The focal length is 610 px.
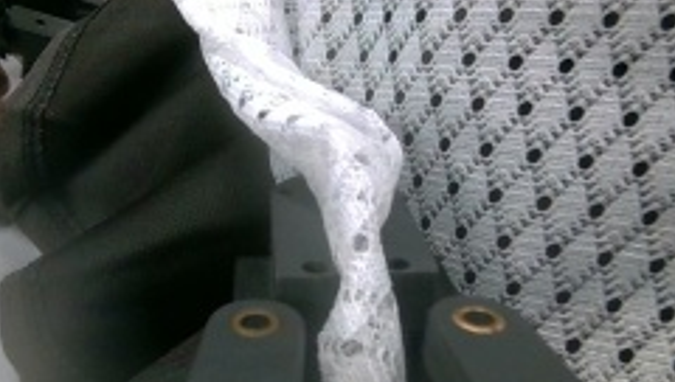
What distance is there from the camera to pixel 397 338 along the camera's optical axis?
0.260ft

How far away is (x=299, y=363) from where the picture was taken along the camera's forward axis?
65mm

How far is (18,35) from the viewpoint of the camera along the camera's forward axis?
0.208 metres

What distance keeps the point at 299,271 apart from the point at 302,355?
18 mm

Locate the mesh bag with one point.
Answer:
(665, 63)

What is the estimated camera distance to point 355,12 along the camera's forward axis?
0.149 meters

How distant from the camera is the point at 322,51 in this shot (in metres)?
0.149

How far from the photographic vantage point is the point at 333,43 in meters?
0.148

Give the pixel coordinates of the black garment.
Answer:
(130, 217)

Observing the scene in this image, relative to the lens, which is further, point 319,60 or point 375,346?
point 319,60

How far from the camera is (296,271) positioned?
0.271ft

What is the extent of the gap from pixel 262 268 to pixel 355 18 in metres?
0.080

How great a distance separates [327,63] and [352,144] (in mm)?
60

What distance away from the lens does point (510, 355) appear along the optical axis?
67 mm

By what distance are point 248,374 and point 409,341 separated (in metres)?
0.028

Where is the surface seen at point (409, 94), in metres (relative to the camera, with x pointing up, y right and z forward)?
(0.023, 0.017, 0.148)

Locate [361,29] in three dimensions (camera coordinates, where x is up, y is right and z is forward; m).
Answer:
(0.039, 0.005, 0.149)
